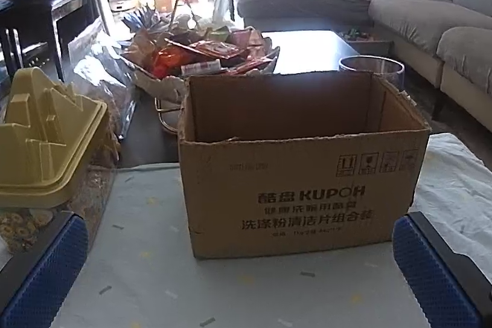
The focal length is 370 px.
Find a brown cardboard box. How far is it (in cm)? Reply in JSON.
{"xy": [290, 162], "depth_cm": 31.4}
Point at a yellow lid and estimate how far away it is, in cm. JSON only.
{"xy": [48, 130], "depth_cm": 36.5}
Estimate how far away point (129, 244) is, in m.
0.389
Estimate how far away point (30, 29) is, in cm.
190.9
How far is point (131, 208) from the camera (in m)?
0.446
